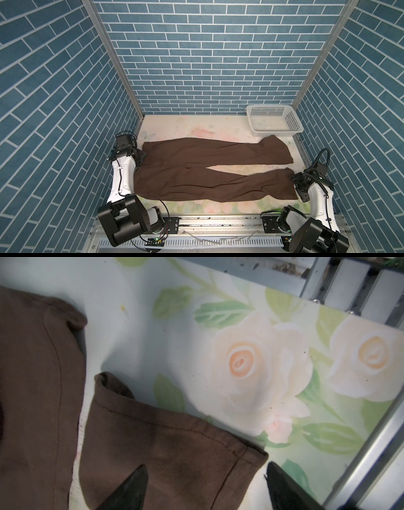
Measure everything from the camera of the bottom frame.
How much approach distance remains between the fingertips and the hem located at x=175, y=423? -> Still 1.7 inches.
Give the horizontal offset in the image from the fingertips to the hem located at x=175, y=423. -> Looks like 1.0 inches left.
